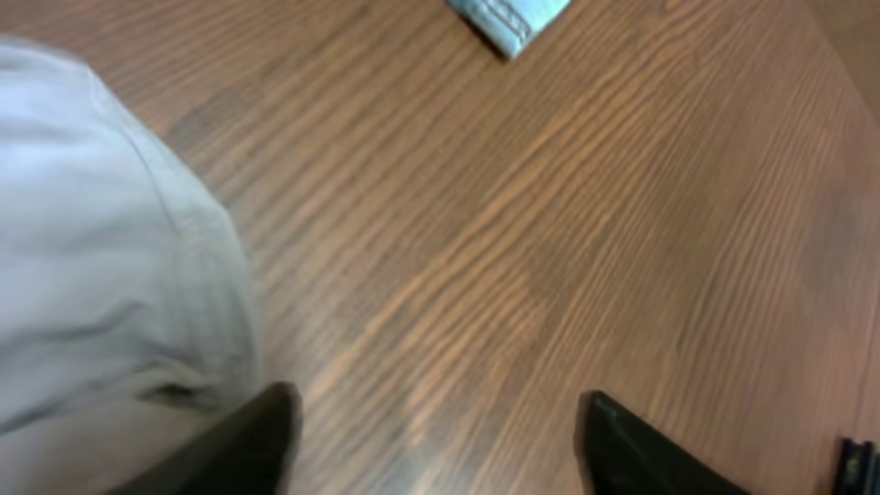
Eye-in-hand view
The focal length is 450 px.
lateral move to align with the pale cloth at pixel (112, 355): 10.3 centimeters to the left
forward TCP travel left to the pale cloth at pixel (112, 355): 3.9 centimeters
